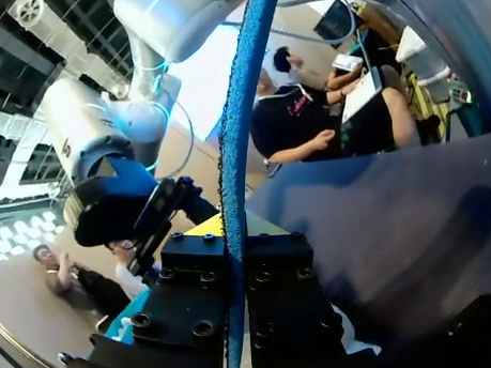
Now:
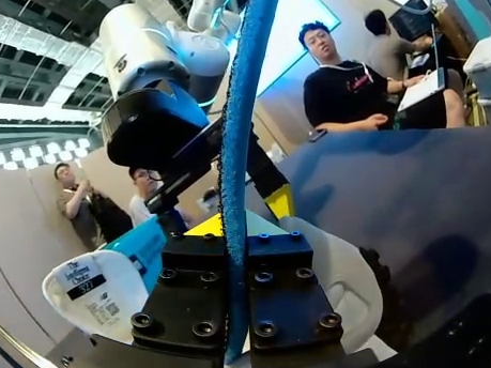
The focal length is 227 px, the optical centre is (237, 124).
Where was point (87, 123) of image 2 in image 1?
[47, 196]
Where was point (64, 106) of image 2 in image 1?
[21, 182]
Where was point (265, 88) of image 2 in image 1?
[210, 131]
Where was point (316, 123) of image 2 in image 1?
[269, 155]
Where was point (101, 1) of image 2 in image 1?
[35, 68]
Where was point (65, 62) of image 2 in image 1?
[13, 136]
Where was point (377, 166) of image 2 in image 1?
[334, 199]
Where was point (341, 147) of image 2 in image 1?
[300, 179]
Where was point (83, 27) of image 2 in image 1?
[23, 97]
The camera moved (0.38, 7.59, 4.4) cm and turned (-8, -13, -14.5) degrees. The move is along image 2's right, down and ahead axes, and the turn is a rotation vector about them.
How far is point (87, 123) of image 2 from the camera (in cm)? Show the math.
In image 1: (47, 196)
Lens distortion: too large to triangulate
Depth by eye ~ 615.5 cm
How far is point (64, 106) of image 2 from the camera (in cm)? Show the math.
In image 1: (21, 182)
Lens distortion: too large to triangulate
Depth by eye ~ 535.4 cm
